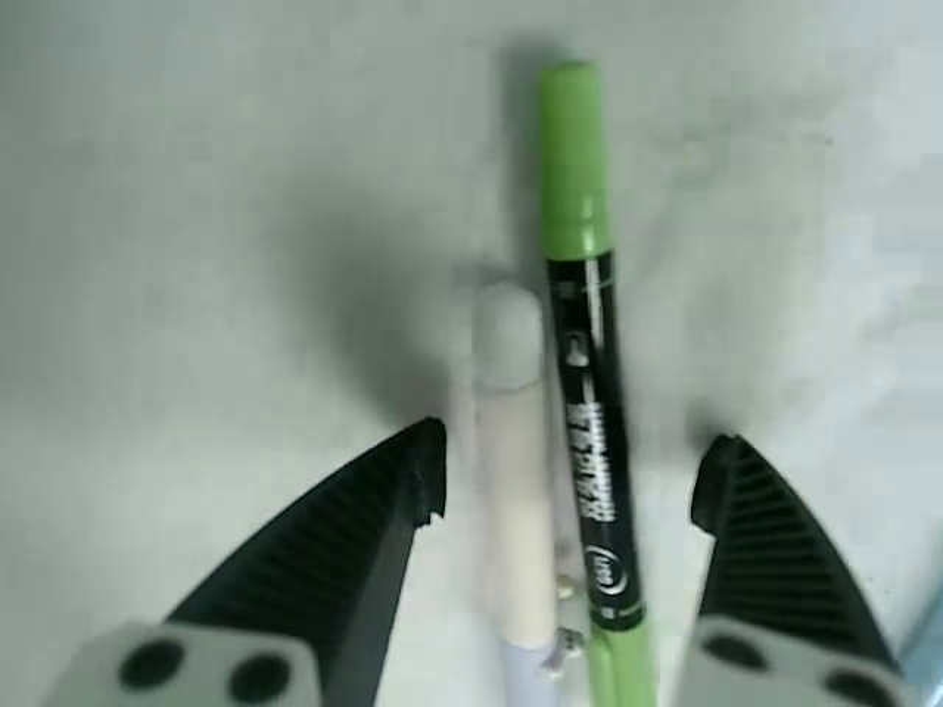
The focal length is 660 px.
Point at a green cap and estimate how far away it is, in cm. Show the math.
Pixel: (570, 87)
Opposite edges: (569, 64), (577, 259)
Size in the image = √((577 − 569)² + (259 − 64)²) = 195 px
Physical size ≈ 3.2 cm
Distance from the camera = focal length × physical size / size in the image = 660 × 3.2 / 195 = 10.8 cm
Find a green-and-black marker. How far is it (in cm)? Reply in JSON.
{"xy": [578, 246], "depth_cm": 11.7}
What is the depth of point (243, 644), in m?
0.08
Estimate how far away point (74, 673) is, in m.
0.07
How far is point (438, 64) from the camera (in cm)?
11.0
